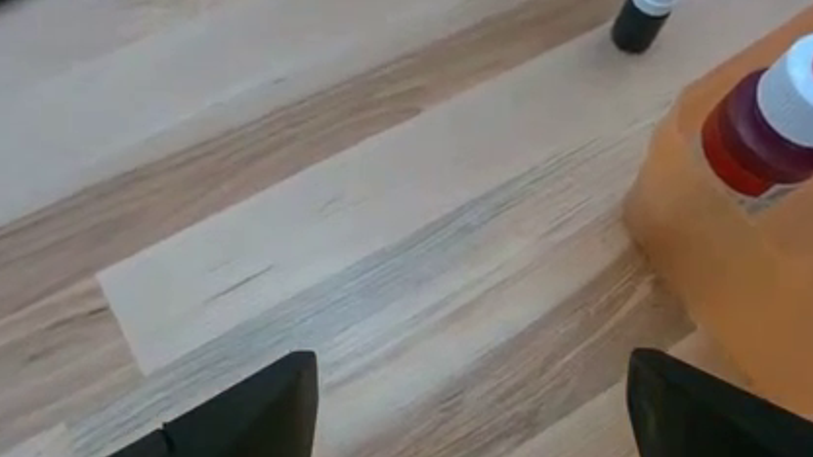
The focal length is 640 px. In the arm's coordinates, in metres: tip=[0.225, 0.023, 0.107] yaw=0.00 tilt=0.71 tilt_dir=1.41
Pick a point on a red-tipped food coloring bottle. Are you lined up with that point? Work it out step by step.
Red-tipped food coloring bottle: at (782, 120)
Going straight down, the gripper lands at: (406, 446)
Error right in the image ≈ 0.098 m
Error up in the image ≈ 0.083 m
Image right, in the arm's axes = (cos(yaw), sin(yaw)) = (cos(0.00), sin(0.00)) = (1.000, 0.000)
Image up, in the arm's axes = (-sin(yaw), cos(yaw)) = (0.000, 1.000)
Move = error right × image right + error up × image up = 0.098 × (1.000, 0.000) + 0.083 × (0.000, 1.000) = (0.098, 0.083) m
Target = tip + move = (0.225, 0.023) + (0.098, 0.083) = (0.323, 0.106) m
Distance to move = √(0.098² + 0.083²) = 0.128 m
Lined up (within 0.02 m)? 0.128 ≥ 0.02, so no
